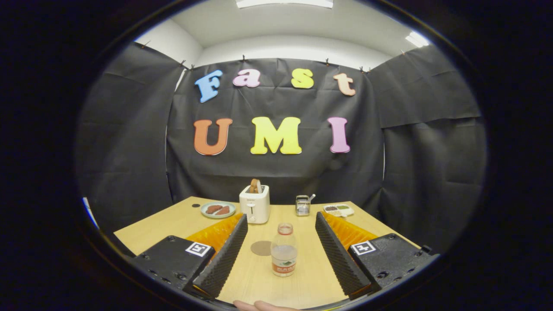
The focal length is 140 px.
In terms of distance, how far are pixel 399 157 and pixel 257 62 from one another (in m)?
1.55

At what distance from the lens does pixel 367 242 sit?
0.07 m

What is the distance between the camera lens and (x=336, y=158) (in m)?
0.96

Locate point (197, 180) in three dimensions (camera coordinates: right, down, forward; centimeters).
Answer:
(-62.2, 17.3, 92.5)

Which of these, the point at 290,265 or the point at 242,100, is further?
the point at 242,100

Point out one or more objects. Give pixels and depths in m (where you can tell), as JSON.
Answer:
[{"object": "metal cup", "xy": [303, 205], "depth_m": 0.694}, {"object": "small clear plastic bottle", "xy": [284, 250]}, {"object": "white toaster", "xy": [255, 203], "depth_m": 0.579}, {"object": "wooden table", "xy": [164, 224]}, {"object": "round brown coaster", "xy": [261, 248], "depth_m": 0.415}]

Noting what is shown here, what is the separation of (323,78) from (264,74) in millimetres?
518

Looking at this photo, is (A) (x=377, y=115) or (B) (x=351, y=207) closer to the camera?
(B) (x=351, y=207)

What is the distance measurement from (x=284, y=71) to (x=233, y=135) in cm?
78.3

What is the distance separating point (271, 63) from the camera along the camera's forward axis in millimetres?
1004

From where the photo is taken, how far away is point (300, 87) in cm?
100.3

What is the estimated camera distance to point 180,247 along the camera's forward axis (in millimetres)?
56

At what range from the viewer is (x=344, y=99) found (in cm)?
100.3

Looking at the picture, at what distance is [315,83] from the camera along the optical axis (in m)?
1.01

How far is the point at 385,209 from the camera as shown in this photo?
2.933 feet

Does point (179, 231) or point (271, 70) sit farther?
point (271, 70)

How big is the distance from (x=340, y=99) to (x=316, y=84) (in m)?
0.26

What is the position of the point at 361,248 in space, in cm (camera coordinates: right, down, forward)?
(5.2, 6.4, 6.2)
